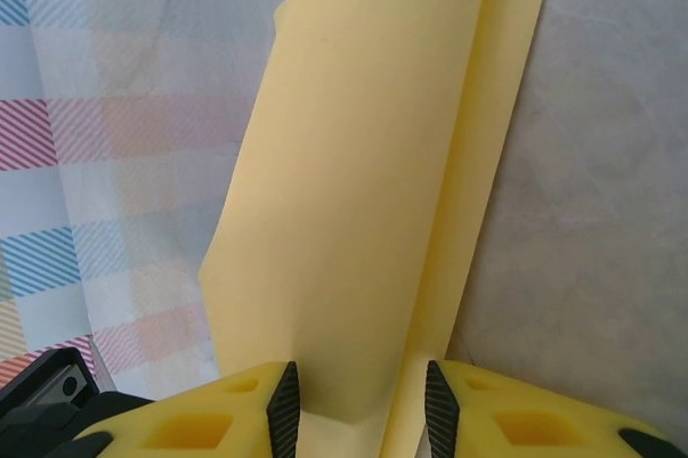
Compute the displacement from the fingertips to the yellow paper at <310, 272> in the end-effector frame. [cm]
1.1 centimeters to the left, 1.8 centimeters up, 1.4 centimeters forward
